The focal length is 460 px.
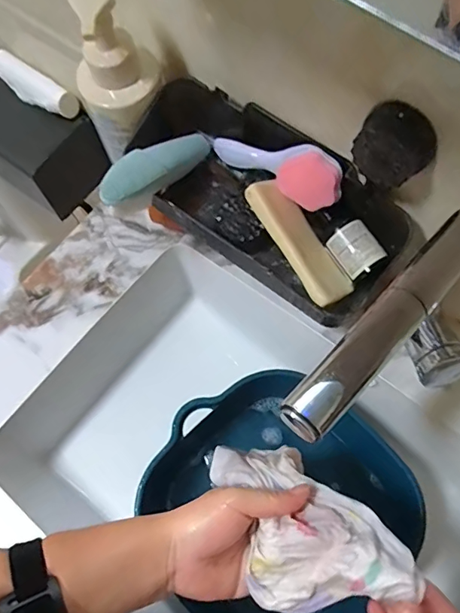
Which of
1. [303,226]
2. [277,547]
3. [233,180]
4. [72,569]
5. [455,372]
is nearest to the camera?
[72,569]

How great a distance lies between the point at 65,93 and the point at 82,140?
60 mm

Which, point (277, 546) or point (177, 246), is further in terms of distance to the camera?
point (177, 246)

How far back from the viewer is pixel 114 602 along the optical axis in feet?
0.944

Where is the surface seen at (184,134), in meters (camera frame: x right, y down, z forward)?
(-0.045, -0.170, 0.490)

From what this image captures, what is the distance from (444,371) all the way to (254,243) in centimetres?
20.8

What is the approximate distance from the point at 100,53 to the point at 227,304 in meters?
0.290

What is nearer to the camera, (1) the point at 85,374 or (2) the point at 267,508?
(2) the point at 267,508

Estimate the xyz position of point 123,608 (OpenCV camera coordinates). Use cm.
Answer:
(-7.3, 20.8, 29.3)

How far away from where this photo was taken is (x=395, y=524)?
445 millimetres

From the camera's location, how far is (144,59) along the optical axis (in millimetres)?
464

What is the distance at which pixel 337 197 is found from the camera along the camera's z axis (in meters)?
0.424

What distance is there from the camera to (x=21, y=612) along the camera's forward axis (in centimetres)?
26.1

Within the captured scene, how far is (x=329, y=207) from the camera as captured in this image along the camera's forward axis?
0.432m

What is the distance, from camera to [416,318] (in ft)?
0.920

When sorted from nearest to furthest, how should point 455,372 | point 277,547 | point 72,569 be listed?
1. point 72,569
2. point 277,547
3. point 455,372

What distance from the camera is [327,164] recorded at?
1.343 ft

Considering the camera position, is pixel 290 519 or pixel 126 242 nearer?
pixel 290 519

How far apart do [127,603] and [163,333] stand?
342mm

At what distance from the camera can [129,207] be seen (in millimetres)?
440

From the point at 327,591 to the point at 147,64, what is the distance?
48.1cm

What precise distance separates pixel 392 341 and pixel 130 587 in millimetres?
239

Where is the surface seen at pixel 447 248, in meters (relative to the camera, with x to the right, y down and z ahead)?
(0.139, -0.036, 0.300)
